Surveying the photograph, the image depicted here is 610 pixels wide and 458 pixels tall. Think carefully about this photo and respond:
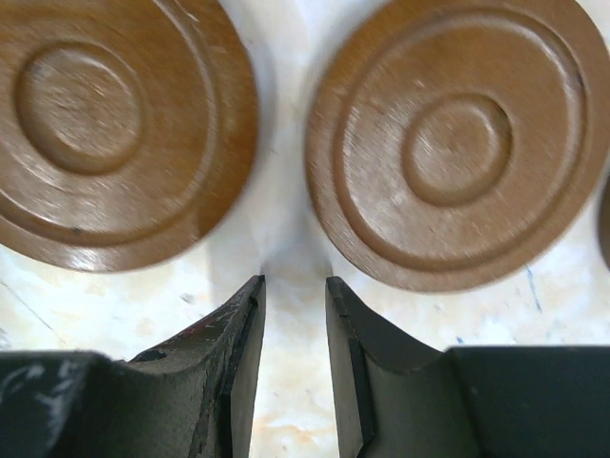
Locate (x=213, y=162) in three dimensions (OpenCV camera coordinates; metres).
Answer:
(-0.031, -0.024, 0.126)

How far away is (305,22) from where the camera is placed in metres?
0.120

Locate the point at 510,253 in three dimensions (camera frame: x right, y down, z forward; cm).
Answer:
(8.0, 0.8, 14.4)

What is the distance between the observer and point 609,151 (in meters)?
0.132

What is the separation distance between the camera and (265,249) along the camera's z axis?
0.147 meters

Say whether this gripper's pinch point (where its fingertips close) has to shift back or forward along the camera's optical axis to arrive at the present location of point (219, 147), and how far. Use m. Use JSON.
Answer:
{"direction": "back", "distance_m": 0.024}

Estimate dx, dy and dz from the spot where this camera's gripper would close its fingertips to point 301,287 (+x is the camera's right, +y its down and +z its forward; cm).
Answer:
(0.2, 0.3, 0.5)

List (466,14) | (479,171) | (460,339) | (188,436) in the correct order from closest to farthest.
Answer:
(188,436)
(466,14)
(479,171)
(460,339)

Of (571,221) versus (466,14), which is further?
(571,221)

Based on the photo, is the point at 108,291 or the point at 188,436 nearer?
the point at 188,436

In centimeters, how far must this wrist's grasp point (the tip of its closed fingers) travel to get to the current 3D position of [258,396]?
6.3

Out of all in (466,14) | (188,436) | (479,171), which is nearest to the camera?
(188,436)

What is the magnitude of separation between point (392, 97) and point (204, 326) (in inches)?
3.58

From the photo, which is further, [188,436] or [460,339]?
[460,339]

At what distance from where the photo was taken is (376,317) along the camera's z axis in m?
0.098

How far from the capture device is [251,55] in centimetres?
12.2

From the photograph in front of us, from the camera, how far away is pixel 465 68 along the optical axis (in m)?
0.121

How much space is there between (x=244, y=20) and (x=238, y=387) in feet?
0.356

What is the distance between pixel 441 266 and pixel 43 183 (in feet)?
0.485

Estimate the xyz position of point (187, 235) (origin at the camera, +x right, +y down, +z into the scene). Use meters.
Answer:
(-0.043, 0.001, 0.136)

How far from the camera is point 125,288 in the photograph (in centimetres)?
14.8

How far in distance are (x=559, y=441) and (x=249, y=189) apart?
0.120 m

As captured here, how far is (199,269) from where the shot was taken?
147 mm

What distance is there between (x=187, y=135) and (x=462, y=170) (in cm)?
9.7

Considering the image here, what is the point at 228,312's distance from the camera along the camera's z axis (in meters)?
0.101

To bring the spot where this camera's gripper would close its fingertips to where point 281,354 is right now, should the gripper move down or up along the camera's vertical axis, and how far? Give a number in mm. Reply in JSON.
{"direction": "down", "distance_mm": 34}
